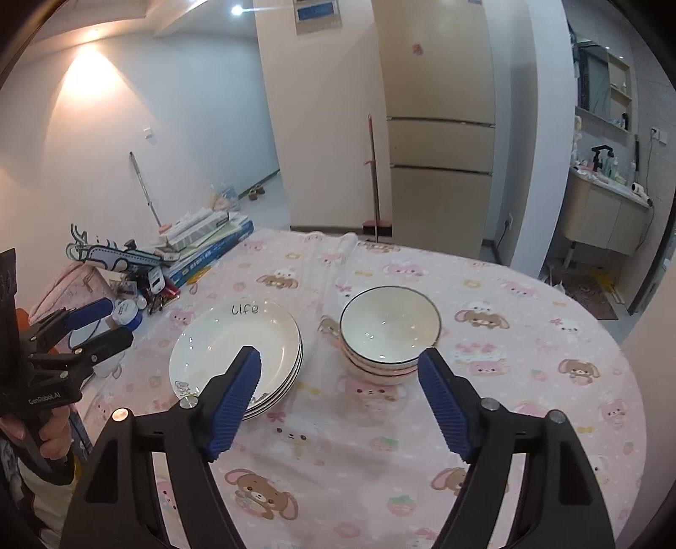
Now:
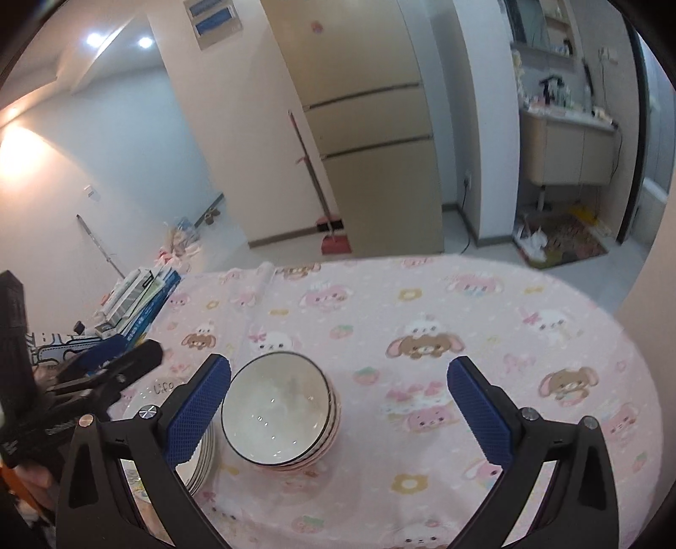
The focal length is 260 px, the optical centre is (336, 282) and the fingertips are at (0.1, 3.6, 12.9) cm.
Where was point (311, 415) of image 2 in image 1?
[411, 339]
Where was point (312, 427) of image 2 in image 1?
[410, 347]
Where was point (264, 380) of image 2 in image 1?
[378, 305]
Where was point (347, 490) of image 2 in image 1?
[421, 415]
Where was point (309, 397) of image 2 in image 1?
[411, 326]
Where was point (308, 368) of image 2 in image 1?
[423, 302]
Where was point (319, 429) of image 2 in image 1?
[420, 349]
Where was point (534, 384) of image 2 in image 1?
[555, 363]
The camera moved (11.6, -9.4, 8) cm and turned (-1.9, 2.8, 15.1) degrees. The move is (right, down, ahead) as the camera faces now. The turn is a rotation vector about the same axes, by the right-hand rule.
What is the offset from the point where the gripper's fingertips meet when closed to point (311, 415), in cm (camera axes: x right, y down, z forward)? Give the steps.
Match in image 1: (411, 339)
Lens distortion: too large to triangulate
Depth by eye ≈ 21.2 cm
Right of the camera ≈ -2.3 cm
Down from the camera ≈ 12.0 cm
From the fingertips = (right, down, depth) - fingertips = (-2.3, 12.0, 21.2) - (0.1, 3.6, 12.9) = (-2.4, 8.4, 8.3) cm
Between the fingers? no
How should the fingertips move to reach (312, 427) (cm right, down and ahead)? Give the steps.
Match in image 1: (410, 347)
Lens distortion: too large to triangulate
Depth by eye ≈ 19.8 cm
Right of the camera ≈ -2.1 cm
Down from the camera ≈ 12.5 cm
From the fingertips = (right, down, depth) - fingertips = (-2.1, 12.5, 19.8) - (0.1, 3.6, 12.9) = (-2.2, 8.9, 6.9) cm
Between the fingers? no
